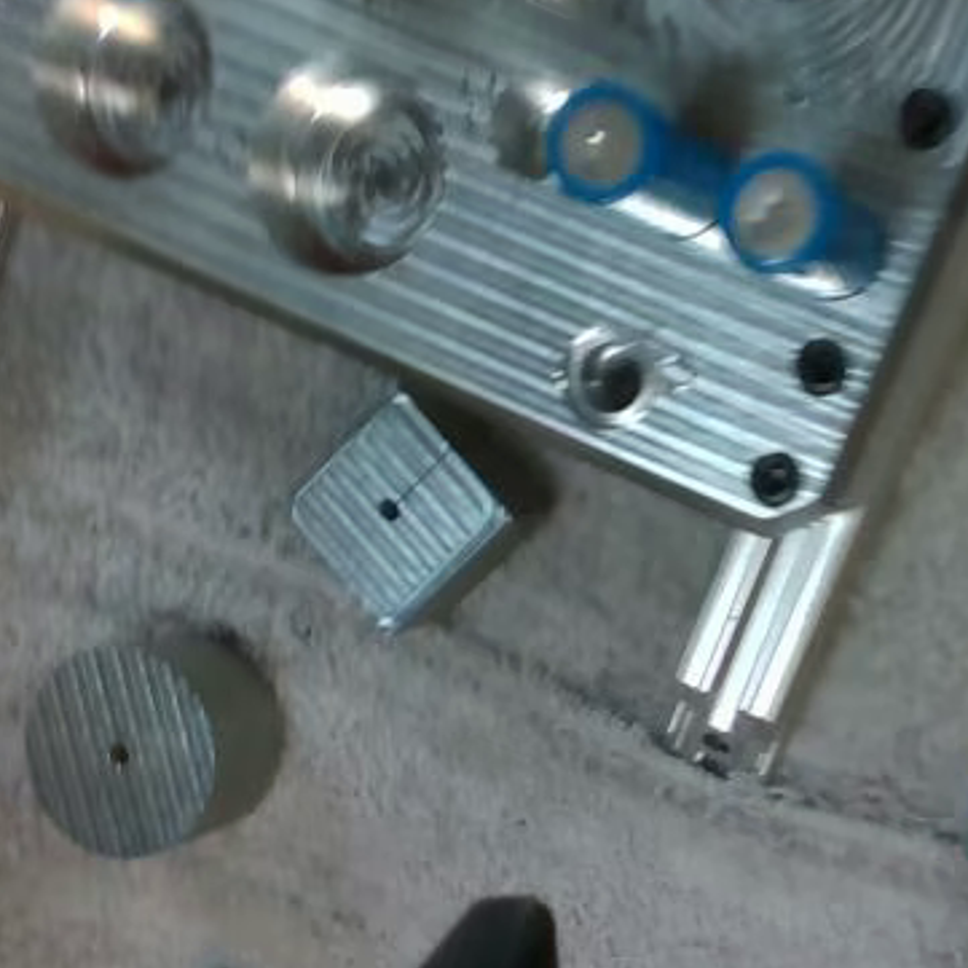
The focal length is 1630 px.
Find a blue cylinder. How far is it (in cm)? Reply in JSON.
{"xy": [789, 221], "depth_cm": 24.6}
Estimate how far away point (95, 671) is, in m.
0.38
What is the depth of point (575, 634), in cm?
37.3
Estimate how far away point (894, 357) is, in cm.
29.2
